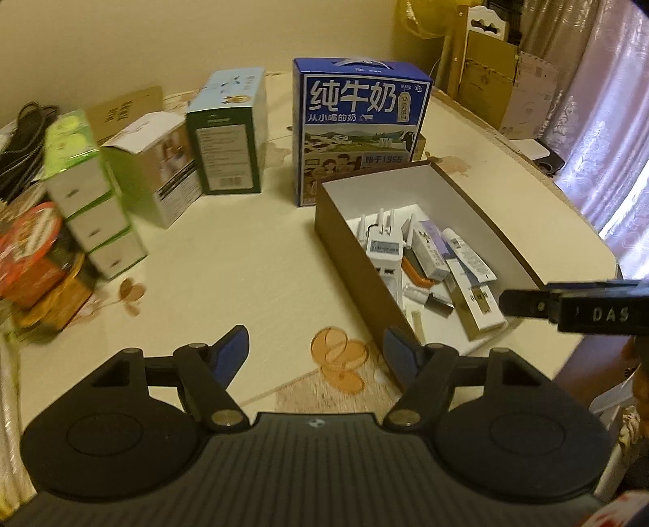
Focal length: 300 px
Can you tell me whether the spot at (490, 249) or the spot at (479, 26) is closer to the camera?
The spot at (490, 249)
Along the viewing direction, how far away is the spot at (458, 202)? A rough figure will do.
51 centimetres
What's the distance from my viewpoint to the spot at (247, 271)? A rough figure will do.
51 centimetres
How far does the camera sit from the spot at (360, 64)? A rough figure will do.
43 centimetres
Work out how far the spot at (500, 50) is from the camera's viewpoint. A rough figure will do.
78 centimetres
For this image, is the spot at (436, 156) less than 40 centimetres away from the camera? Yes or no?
No
